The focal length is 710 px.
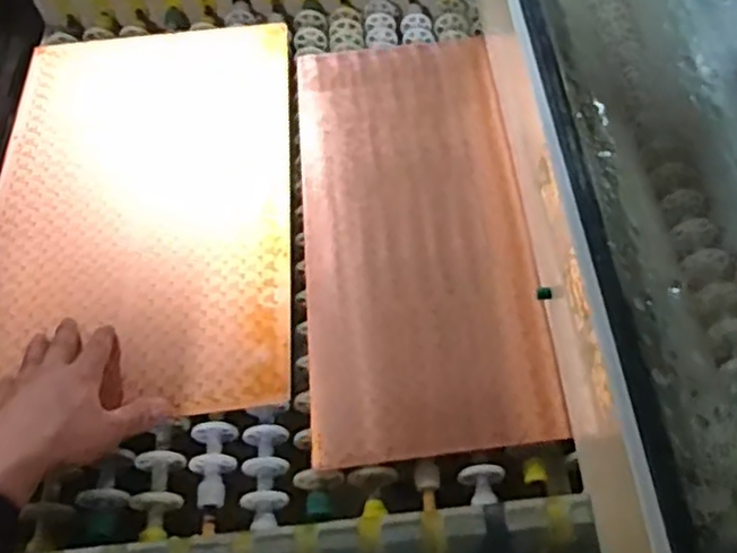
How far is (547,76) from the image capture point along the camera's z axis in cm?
57.7

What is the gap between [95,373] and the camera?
601 millimetres

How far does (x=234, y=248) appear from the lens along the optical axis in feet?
2.360

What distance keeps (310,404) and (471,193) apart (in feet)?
0.918

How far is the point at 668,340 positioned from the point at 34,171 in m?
0.671

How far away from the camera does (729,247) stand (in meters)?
0.631

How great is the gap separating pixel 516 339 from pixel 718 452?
0.622ft

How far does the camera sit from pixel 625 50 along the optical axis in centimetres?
78.1

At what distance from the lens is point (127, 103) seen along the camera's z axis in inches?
33.23

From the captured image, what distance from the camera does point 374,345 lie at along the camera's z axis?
645 mm

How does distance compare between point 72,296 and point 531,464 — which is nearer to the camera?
point 531,464

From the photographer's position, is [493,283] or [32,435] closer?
[32,435]

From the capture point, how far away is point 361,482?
1.967 ft

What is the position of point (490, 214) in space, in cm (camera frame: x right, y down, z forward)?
(12.6, -6.4, 72.5)

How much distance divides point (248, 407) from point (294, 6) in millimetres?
577

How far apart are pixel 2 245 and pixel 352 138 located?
0.375m

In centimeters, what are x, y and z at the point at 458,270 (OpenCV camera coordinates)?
(8.8, -0.6, 68.2)

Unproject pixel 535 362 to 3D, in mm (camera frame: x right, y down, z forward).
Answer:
(150, 76, 628)

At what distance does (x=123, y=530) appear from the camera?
0.588 m

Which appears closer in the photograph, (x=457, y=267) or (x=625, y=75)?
(x=457, y=267)

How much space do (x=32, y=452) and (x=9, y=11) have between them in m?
0.703

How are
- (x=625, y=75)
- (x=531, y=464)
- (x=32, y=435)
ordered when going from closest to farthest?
(x=32, y=435) < (x=531, y=464) < (x=625, y=75)

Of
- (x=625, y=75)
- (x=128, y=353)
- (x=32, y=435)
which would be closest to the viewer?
(x=32, y=435)
